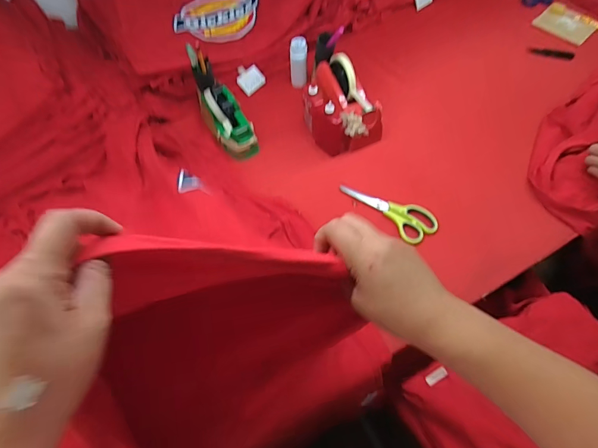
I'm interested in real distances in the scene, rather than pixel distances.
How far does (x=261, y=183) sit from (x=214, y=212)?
18.1 centimetres

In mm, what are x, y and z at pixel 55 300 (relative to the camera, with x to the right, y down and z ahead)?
(-144, 45, 224)

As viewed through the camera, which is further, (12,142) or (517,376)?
(12,142)

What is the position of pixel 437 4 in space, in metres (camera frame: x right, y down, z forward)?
(0.372, -0.591, 1.036)

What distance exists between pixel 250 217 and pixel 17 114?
1.546 ft

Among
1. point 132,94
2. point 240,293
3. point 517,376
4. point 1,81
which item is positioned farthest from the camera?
point 132,94

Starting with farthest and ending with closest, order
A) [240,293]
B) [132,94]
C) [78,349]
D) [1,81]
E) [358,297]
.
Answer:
1. [132,94]
2. [1,81]
3. [240,293]
4. [358,297]
5. [78,349]

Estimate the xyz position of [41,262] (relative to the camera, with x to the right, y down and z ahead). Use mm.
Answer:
(-155, 23, 228)

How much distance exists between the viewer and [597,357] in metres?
0.636

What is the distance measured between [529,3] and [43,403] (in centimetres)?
126.8

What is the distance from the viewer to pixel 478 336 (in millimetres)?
323

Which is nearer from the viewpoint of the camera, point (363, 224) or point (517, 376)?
point (517, 376)

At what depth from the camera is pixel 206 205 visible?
0.617 metres

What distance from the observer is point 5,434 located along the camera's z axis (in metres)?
0.200

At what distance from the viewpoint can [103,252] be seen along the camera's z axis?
0.267 m

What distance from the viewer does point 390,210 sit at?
711 mm

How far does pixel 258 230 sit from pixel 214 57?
47.7 cm

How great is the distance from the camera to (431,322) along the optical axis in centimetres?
33.3

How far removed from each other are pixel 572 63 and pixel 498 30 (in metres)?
0.211

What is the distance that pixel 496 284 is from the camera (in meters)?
0.638

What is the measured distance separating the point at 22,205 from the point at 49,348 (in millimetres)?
650

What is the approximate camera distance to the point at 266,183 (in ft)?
2.513

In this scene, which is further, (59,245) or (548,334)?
(548,334)
